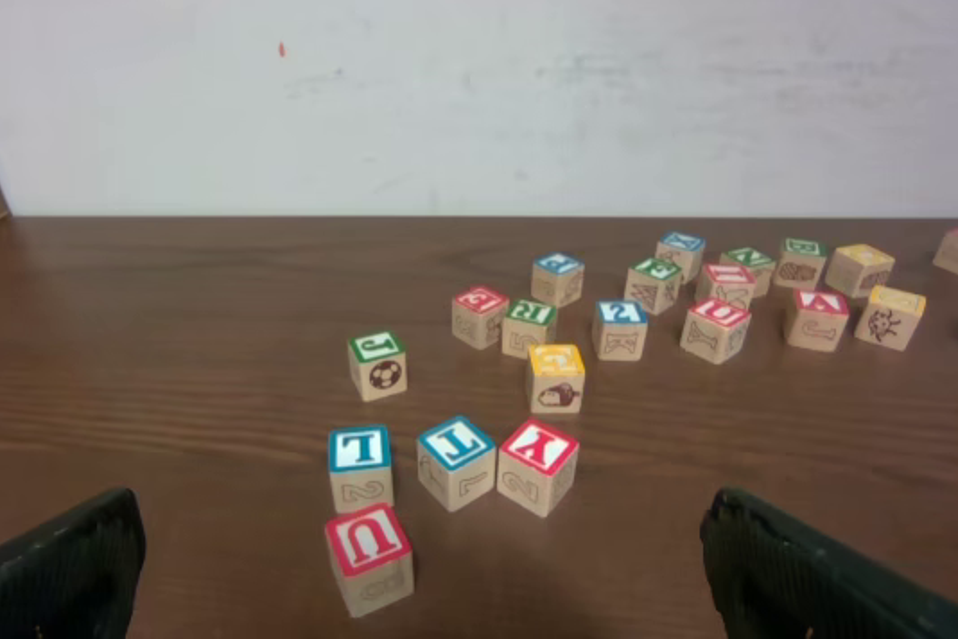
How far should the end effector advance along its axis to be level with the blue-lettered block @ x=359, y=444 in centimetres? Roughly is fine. roughly 17 centimetres
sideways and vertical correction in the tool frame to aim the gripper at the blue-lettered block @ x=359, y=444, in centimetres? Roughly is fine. 3 centimetres left, 12 centimetres down
